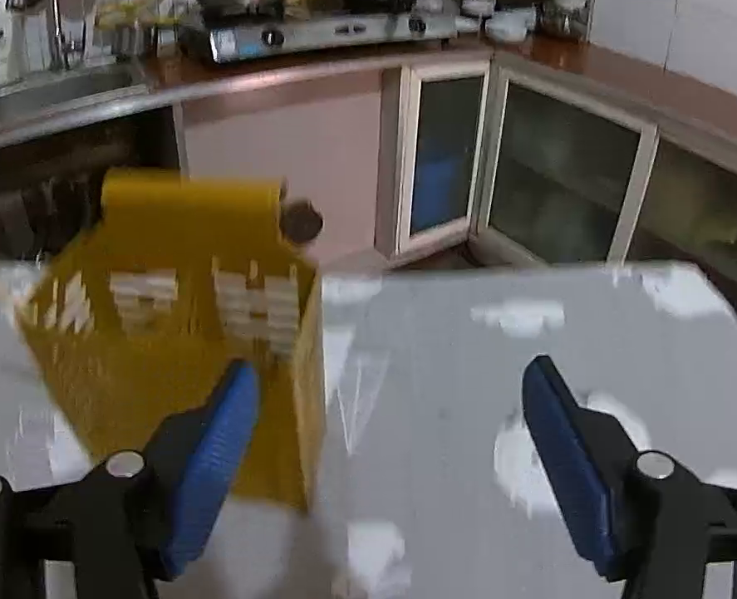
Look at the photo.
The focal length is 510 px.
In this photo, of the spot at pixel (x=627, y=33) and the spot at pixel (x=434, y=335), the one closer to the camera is the spot at pixel (x=434, y=335).
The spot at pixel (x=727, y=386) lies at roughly 14 in from the camera.
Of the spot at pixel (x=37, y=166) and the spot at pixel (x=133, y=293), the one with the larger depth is the spot at pixel (x=37, y=166).
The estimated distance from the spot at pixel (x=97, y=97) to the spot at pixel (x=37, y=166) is 8 in.
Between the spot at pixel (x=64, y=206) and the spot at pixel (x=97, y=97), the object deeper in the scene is the spot at pixel (x=64, y=206).
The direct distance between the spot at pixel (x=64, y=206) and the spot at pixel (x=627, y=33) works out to 76 in.
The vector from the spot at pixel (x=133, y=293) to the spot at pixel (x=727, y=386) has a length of 18 in.
